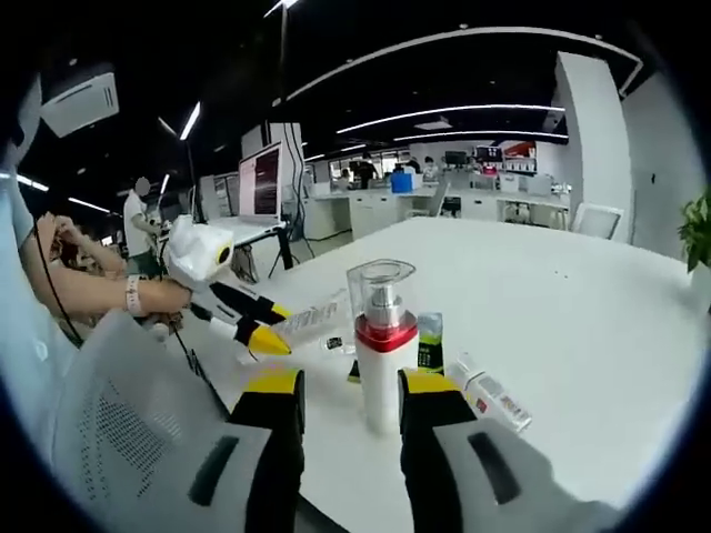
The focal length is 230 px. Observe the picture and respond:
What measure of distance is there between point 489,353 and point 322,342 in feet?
0.794

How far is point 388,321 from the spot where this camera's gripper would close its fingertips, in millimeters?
30

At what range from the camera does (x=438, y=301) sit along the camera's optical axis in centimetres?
40.5

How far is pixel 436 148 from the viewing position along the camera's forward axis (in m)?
4.587

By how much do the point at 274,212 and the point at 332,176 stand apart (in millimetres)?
4690

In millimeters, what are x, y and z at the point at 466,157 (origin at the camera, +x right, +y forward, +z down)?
(2373, 4118, -2308)

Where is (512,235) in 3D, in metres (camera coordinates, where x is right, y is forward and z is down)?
(0.592, 0.718, -0.115)

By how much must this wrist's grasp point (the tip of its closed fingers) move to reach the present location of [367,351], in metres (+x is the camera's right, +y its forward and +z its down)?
(-0.002, 0.023, 0.002)

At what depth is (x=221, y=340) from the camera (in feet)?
1.188

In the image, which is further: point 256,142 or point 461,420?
point 256,142

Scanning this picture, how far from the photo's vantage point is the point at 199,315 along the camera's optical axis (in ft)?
0.732

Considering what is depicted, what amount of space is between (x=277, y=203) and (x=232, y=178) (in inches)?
189.36

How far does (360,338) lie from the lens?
0.509ft

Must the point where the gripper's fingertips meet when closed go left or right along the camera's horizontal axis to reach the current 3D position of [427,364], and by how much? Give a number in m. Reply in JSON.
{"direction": "right", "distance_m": 0.081}

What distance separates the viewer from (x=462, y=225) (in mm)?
926

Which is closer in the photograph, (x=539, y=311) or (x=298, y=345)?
(x=298, y=345)

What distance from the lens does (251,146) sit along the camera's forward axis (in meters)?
3.753

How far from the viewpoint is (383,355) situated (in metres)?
0.144

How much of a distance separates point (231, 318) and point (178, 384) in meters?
0.173

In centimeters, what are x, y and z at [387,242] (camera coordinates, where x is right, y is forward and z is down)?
(11.8, 79.9, -8.4)

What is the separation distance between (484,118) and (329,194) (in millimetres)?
3842

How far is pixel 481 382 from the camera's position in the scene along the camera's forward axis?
0.191 metres

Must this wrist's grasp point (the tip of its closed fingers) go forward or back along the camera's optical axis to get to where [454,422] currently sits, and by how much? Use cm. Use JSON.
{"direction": "back", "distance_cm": 6.6}

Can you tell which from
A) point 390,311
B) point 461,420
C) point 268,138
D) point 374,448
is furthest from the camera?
point 268,138

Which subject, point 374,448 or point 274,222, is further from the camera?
point 274,222

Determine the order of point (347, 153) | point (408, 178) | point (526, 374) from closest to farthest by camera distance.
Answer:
1. point (526, 374)
2. point (408, 178)
3. point (347, 153)

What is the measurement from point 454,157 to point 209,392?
5308 millimetres
